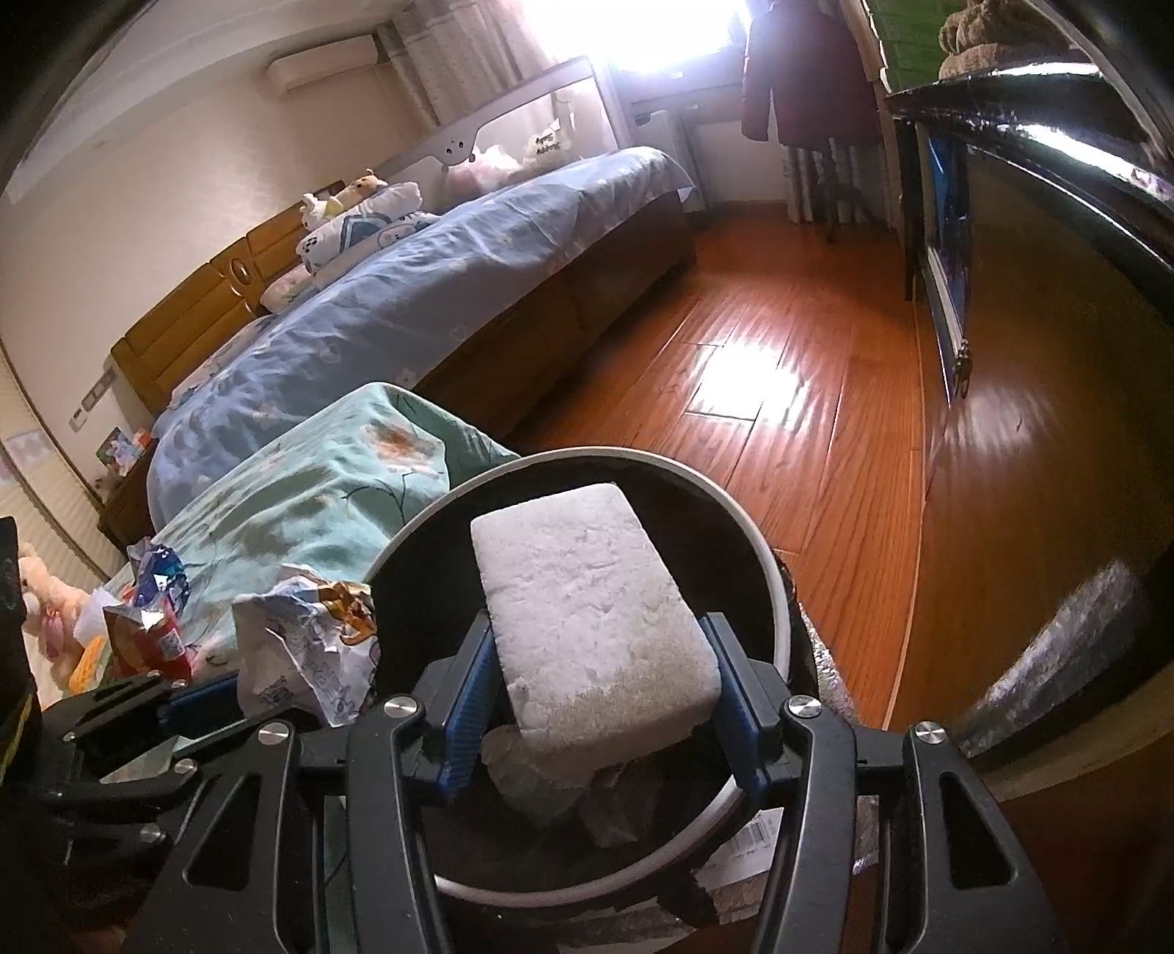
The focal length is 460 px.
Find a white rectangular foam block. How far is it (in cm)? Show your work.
Location: (588, 610)
Opposite edges: (499, 657), (681, 597)
Apparent span = sqrt((681 - 499)^2 + (657 - 597)^2) = 192 px
Real span: about 4.6 cm
Depth = focal length * real span / apparent span = 460 * 4.6 / 192 = 11.0 cm
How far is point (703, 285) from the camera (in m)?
1.393
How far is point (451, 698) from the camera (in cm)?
8.0
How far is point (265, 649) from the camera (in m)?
0.113
